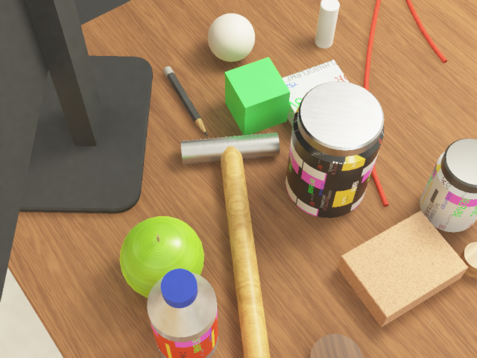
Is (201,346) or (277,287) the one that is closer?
(201,346)

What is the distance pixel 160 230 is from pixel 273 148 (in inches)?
7.19

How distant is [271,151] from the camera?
77.1 centimetres

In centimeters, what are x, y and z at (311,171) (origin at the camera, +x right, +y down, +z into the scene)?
(7.2, -0.7, 67.7)

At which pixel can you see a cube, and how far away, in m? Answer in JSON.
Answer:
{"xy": [256, 96], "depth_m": 0.764}

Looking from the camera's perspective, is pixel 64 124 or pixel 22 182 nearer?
pixel 22 182

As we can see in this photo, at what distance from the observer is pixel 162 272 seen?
640mm

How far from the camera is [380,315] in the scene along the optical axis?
670mm

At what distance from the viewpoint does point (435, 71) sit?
858 millimetres

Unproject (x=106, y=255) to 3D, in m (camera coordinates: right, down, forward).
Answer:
(-0.140, 0.081, 0.722)

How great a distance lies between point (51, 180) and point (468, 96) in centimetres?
50.6

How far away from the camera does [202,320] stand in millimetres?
582

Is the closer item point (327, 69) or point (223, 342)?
point (223, 342)

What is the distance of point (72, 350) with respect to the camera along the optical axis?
0.669 meters

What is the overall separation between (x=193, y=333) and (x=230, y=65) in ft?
1.283

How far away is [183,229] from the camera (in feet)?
2.174

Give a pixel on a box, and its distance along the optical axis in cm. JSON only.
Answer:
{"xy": [401, 268], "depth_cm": 68.6}

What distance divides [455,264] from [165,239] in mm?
291

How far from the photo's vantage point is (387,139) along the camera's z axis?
2.636 ft
